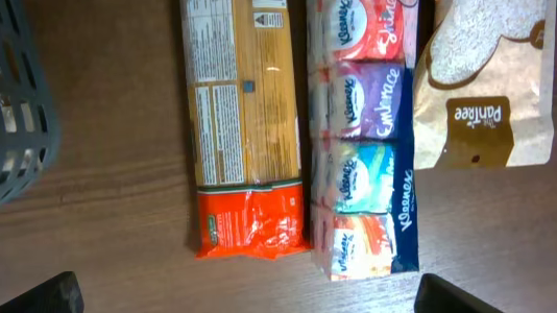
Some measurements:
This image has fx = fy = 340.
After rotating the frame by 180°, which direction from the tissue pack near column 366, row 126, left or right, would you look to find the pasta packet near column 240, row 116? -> Right.
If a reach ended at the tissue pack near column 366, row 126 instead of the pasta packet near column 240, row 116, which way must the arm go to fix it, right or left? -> Left.
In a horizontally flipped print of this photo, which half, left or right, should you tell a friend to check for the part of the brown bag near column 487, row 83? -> Left.
